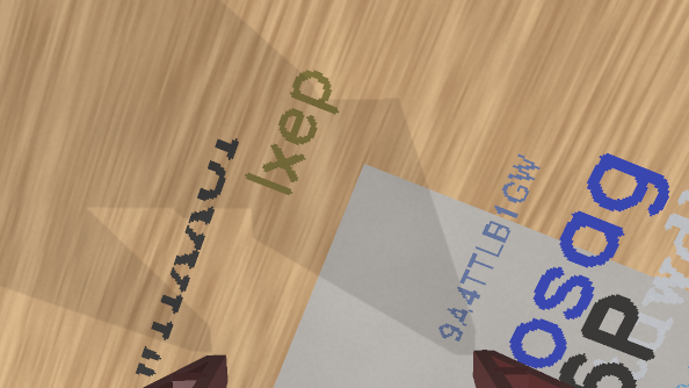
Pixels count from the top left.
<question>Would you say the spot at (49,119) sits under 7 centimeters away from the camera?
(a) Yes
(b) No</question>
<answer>b</answer>
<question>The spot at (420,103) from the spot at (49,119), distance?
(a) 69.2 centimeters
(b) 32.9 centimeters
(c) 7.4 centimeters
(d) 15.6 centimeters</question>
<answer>c</answer>
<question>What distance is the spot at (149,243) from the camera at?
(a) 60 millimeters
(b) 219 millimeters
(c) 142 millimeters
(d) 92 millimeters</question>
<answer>c</answer>
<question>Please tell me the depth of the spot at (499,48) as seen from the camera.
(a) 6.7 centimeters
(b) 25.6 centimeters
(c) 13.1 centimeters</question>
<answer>c</answer>
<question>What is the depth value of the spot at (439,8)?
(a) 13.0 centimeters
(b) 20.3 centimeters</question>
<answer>a</answer>
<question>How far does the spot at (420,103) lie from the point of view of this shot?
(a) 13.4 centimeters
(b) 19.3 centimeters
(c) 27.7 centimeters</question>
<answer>a</answer>
